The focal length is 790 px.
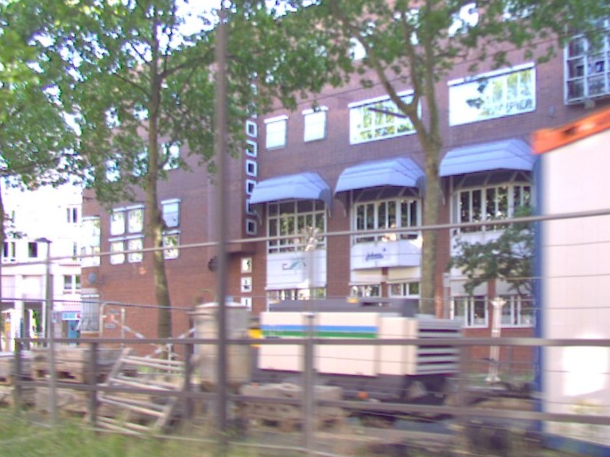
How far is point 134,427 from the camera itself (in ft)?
25.4

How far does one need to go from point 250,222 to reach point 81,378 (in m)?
32.4

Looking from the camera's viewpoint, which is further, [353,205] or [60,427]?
[353,205]

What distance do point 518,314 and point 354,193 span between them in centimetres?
980

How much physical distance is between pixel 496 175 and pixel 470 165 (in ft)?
5.54

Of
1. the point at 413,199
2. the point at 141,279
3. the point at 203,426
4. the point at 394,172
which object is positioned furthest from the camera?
the point at 141,279

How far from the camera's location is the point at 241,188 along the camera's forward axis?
4167cm

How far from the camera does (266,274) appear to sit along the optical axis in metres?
41.4

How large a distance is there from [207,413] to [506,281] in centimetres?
2600

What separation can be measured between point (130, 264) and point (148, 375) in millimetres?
41263

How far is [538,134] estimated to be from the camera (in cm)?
722

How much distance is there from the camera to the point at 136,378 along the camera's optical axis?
8.62 metres

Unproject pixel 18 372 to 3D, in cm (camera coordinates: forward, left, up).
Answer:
(1092, 388, -191)

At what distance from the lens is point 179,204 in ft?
152

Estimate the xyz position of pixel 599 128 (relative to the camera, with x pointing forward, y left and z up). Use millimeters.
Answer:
(6358, -2373, 780)

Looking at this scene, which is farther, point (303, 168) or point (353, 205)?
point (303, 168)

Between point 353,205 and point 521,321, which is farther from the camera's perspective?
point 353,205

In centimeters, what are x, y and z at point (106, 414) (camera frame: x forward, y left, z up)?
(883, 219, -201)

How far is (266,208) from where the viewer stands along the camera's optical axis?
137ft

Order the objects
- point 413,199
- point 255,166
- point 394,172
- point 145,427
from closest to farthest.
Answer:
point 145,427 < point 394,172 < point 413,199 < point 255,166

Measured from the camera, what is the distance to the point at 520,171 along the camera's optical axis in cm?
3244

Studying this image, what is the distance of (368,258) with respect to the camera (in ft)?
119

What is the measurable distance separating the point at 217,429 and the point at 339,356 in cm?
226
